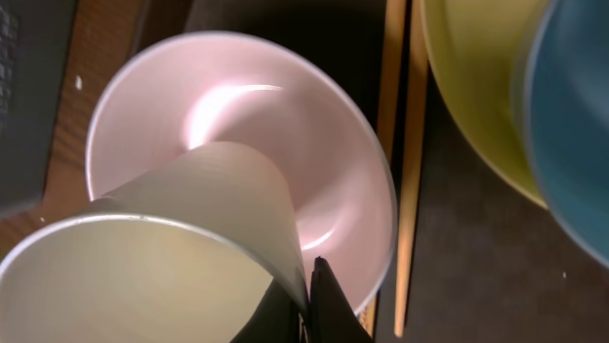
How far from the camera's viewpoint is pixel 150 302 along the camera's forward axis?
4.55 inches

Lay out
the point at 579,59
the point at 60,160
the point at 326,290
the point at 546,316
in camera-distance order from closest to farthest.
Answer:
the point at 326,290, the point at 579,59, the point at 546,316, the point at 60,160

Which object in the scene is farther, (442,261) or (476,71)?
(442,261)

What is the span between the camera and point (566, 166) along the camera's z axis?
115 millimetres

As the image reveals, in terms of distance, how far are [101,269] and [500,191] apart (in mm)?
156

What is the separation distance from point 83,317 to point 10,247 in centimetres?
19.4

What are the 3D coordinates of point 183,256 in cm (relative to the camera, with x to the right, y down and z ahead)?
(-5.0, 3.5, 13.0)

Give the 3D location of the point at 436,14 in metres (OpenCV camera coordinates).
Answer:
(0.048, -0.057, 0.114)

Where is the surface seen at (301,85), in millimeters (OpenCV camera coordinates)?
(-1, -36, 132)

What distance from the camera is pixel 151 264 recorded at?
12.1cm

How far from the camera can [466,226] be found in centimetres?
14.2

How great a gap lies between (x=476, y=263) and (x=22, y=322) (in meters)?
0.167

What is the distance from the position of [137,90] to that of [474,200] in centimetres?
14.4

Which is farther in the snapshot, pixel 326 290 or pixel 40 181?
pixel 40 181

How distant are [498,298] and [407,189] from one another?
6.9 cm

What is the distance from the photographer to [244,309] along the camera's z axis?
127 millimetres

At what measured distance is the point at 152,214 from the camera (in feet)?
0.235

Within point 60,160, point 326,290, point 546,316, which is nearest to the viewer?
point 326,290

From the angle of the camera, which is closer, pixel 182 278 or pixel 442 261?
pixel 182 278

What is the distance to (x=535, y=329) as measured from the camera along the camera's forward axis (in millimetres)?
148

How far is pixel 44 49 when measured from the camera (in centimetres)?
15.7

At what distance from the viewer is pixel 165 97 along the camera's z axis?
0.416 ft

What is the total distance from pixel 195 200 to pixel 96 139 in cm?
6.3
